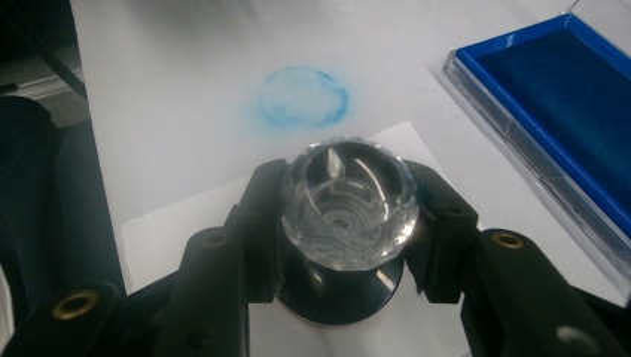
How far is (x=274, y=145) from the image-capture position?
16.1 cm

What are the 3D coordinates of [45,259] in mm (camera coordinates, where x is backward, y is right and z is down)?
(-154, -129, 39)

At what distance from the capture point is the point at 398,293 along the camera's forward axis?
128 millimetres

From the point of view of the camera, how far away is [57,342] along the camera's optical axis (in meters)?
0.049

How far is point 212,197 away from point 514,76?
0.166 m

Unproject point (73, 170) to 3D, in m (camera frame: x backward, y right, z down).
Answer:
(-0.179, -0.135, -0.004)

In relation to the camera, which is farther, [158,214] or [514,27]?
[514,27]

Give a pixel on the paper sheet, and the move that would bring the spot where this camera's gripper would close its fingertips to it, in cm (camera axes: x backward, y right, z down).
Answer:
[185,219], offset (-2.8, -6.5, 1.1)

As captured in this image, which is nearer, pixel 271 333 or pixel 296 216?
pixel 296 216

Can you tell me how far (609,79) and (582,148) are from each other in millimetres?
55

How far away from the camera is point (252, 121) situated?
16.8 cm

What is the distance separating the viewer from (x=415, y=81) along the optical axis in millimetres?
185

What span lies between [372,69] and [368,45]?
2.1cm

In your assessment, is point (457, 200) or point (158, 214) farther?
point (158, 214)

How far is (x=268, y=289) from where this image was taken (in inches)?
3.12

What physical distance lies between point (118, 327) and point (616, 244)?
0.578 feet

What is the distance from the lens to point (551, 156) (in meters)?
0.148

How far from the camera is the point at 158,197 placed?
0.478ft
